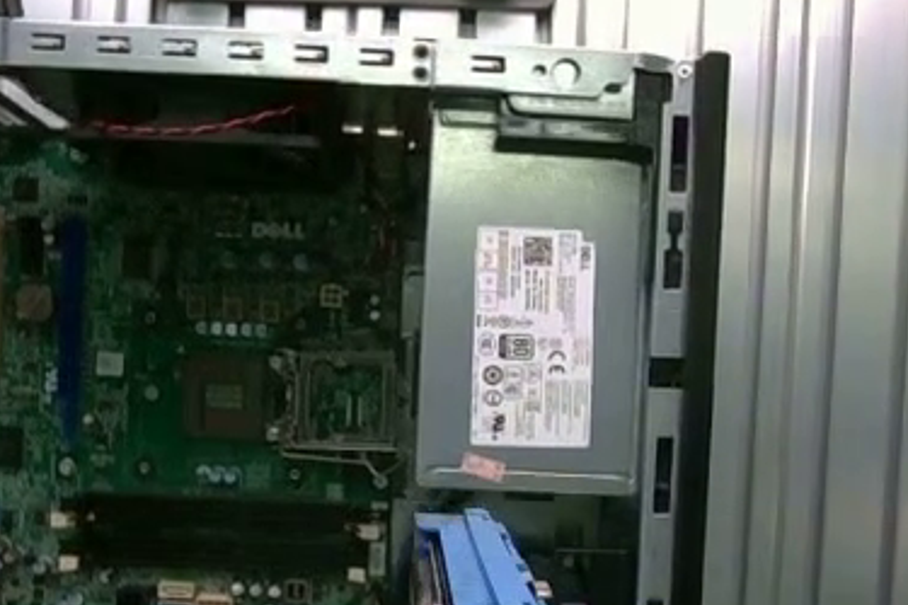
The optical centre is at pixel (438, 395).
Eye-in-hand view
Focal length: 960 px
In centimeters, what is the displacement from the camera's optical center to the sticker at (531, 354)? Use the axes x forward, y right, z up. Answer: (34.0, 3.3, 1.5)
